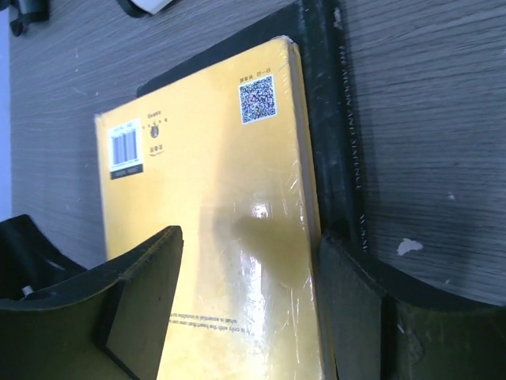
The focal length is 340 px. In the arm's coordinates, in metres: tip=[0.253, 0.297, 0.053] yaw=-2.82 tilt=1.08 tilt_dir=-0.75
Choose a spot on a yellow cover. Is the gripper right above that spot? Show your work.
Yellow cover: at (206, 157)
Spot straight below the gripper: (257, 234)
Gap right in the image: about -0.030 m
Gap up in the image: about 0.036 m
Image right, in the arm's axes = (cos(yaw), sin(yaw)) = (cos(-2.82), sin(-2.82)) = (-0.949, -0.316)
Image up, in the arm's axes = (-sin(yaw), cos(yaw)) = (0.316, -0.949)
Move = gap right * image right + gap up * image up = -0.030 * (-0.949, -0.316) + 0.036 * (0.316, -0.949) = (0.040, -0.025) m
Goal = tip + move = (0.253, 0.297) + (0.040, -0.025) = (0.293, 0.272) m
Distance to move = sqrt(0.040^2 + (-0.025)^2) = 0.047 m
Lined up (within 0.02 m)? 0.047 >= 0.02, so no
